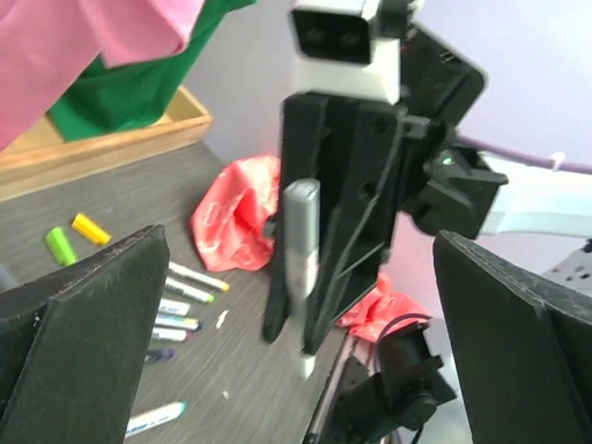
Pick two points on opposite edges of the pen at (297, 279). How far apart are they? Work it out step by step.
True span ~ 1.4 cm
Edges: (286, 279), (316, 279)
Span in the image = 316 - 286 = 30 px
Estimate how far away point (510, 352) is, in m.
0.10
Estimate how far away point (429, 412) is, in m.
0.46
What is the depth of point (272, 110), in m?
0.79
